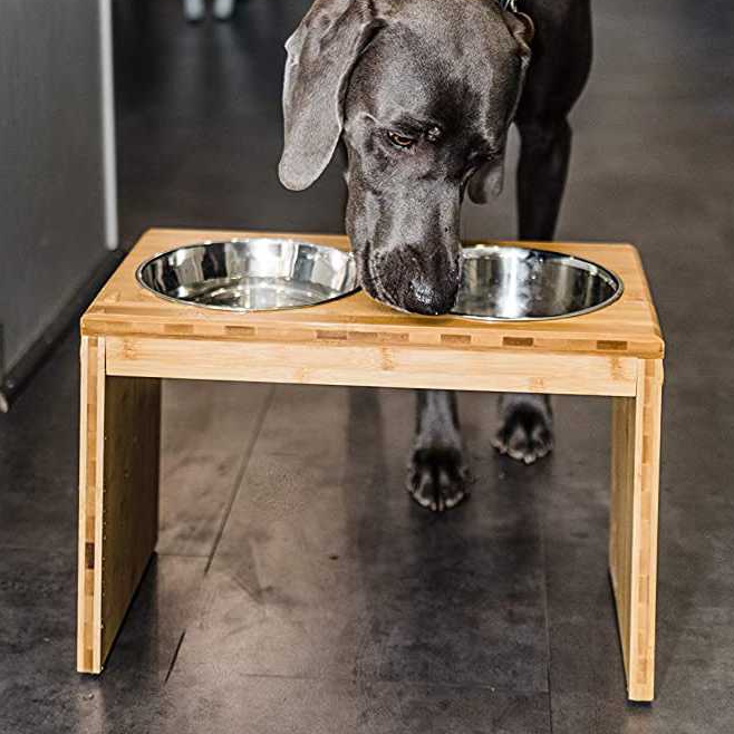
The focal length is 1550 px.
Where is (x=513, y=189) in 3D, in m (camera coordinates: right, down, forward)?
(0.38, -0.46, 4.02)

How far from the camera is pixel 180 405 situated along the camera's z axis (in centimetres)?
260

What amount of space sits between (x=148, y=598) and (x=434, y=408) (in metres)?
0.54

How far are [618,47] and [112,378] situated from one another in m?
4.56

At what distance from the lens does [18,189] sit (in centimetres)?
265

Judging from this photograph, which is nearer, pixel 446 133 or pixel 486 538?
pixel 446 133

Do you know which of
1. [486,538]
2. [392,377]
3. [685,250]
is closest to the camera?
[392,377]

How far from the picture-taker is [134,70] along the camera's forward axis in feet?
17.9

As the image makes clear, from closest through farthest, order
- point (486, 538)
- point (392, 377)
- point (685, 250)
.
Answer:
point (392, 377), point (486, 538), point (685, 250)

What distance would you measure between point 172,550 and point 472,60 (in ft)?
2.60

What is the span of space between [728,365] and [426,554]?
956 mm

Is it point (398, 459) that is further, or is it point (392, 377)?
point (398, 459)

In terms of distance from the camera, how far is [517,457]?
7.77ft

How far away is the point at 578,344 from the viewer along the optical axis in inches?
63.9

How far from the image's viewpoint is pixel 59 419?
2524mm

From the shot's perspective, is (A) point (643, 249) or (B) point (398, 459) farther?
(A) point (643, 249)

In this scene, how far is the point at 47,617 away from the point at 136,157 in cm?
260

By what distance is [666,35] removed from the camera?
20.2 ft

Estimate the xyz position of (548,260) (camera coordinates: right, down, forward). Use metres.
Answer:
(0.23, -0.13, 1.94)

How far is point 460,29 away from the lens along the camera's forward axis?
1.69m

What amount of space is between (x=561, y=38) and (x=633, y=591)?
0.90 m

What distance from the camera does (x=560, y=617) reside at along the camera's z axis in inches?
75.3

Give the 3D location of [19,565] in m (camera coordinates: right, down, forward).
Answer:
(-0.45, 0.26, 2.02)
